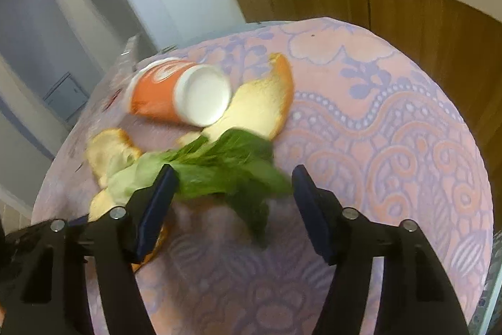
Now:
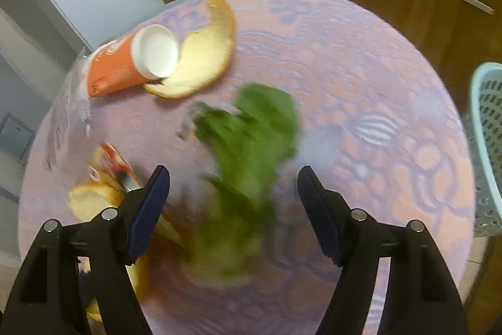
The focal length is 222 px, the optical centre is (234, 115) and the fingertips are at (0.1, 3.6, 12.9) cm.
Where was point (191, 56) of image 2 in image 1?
[241, 109]
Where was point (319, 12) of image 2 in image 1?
[396, 91]
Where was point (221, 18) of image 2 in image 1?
[280, 76]
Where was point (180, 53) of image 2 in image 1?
[231, 101]
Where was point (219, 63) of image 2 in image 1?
[268, 126]
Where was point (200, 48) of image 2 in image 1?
[253, 103]
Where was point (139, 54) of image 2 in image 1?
[182, 95]
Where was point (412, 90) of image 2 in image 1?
[458, 229]
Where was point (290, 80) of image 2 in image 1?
[336, 179]
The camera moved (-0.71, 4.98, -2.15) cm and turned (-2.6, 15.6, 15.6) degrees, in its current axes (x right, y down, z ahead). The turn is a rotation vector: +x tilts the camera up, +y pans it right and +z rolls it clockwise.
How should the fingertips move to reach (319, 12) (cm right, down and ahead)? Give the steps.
Same point in image 1: (396, 91)
Lens distortion: too large to triangulate
Depth ~ 20.6 cm
Right of the camera ~ 9.0 cm
Down from the camera ~ -11.0 cm
Offset = (right, down, depth) - fingertips = (9.0, -11.0, 20.6) - (0.1, 3.6, 12.9) = (8.9, -14.6, 7.7) cm
Between the fingers? no
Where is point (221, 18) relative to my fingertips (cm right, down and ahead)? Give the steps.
Same point in image 1: (280, 76)
Lens distortion: too large to triangulate
Depth ~ 17.5 cm
Right of the camera ~ -1.1 cm
Down from the camera ~ -8.2 cm
Offset = (right, down, depth) - fingertips = (-1.1, -8.2, 17.5) - (0.1, 3.6, 12.9) = (-1.2, -11.8, 4.6) cm
Between the fingers? no
